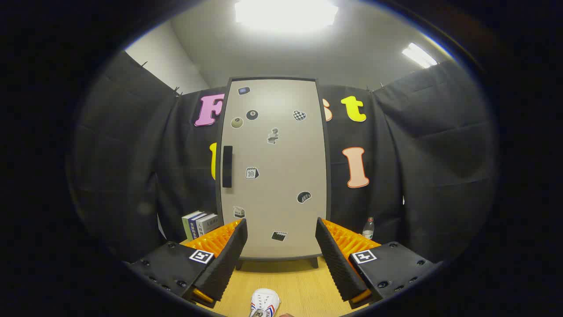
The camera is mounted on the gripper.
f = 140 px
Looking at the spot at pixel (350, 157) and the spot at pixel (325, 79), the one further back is the spot at pixel (325, 79).
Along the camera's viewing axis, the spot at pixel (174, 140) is 84.6 cm out.
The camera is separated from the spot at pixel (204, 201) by 81.1 cm.
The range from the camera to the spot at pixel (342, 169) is 96.6 cm.
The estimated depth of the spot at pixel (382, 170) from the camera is 86.4 cm.
